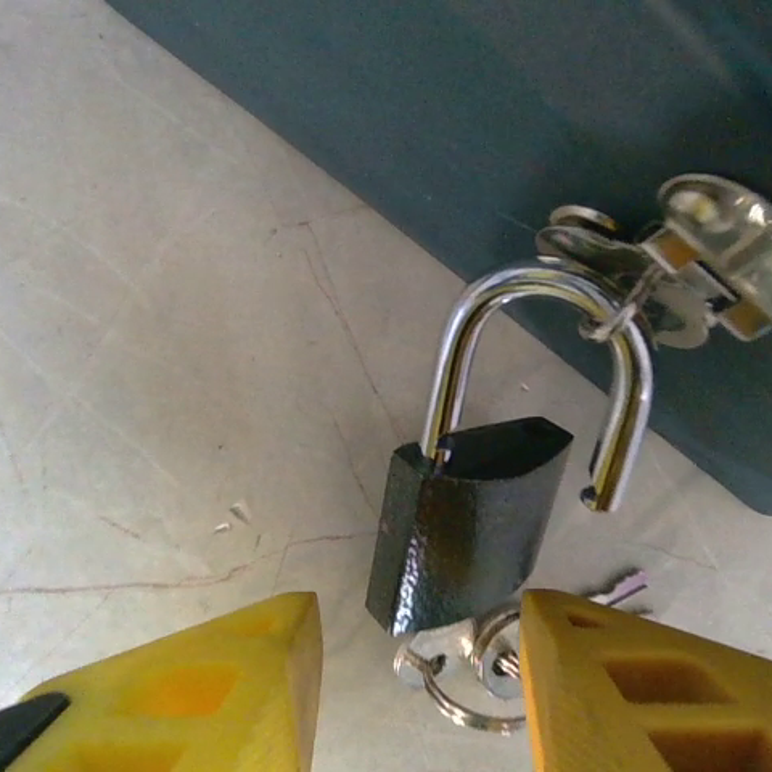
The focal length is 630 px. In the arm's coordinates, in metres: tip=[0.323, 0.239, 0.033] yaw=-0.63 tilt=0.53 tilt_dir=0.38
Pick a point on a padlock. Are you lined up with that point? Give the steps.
Padlock: pixel (472, 491)
Where the gripper would land: (415, 622)
Error right in the picture ≈ 0.005 m
Error up in the picture ≈ 0.021 m
Picture right, in the arm's axes = (cos(yaw), sin(yaw)) = (cos(-0.63), sin(-0.63)) = (0.808, -0.589)
Picture up, in the arm's axes = (-sin(yaw), cos(yaw)) = (0.589, 0.808)
Move = error right × picture right + error up × picture up = 0.005 × (0.808, -0.589) + 0.021 × (0.589, 0.808) = (0.016, 0.014) m
Target = tip + move = (0.323, 0.239) + (0.016, 0.014) = (0.339, 0.253) m
Length of the move = √(0.016² + 0.014²) = 0.021 m
Lined up (within 0.02 m)? 0.021 ≥ 0.02, so no
